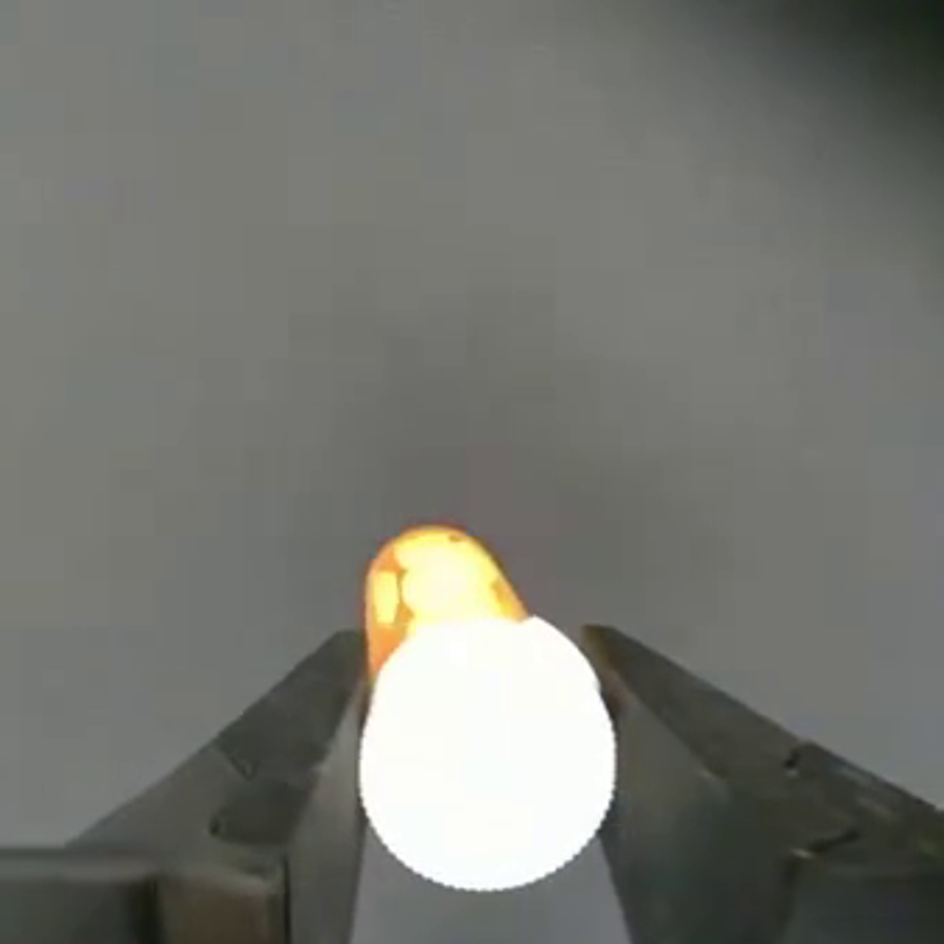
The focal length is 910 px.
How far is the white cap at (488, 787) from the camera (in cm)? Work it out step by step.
Real size ≈ 2.7 cm
Edges: (488, 621), (488, 889)
Size in pixels = 889 - 621 = 268 px
Depth = focal length * real size / size in pixels = 910 * 2.7 / 268 = 9.2 cm
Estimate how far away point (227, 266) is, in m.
0.174
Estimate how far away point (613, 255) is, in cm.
16.3
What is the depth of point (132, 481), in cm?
18.4
